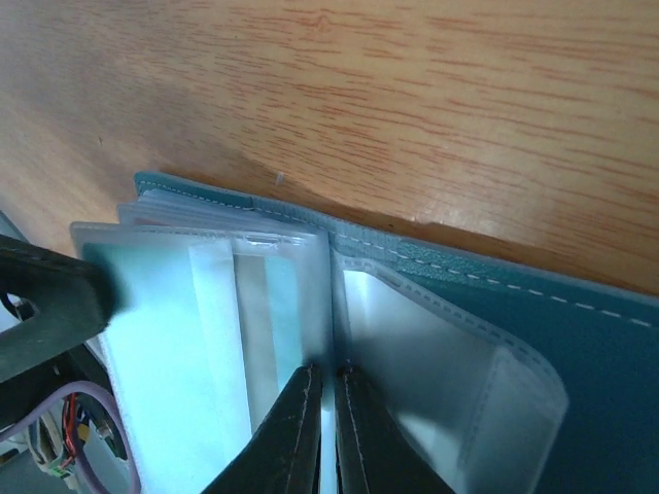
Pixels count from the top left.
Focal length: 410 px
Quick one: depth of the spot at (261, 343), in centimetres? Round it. 9 centimetres
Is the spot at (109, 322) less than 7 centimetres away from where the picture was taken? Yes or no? No
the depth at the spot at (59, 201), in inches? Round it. 9 inches
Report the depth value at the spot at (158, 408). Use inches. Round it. 4 inches
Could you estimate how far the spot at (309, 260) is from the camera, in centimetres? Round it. 8 centimetres
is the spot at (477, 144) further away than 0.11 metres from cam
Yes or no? No
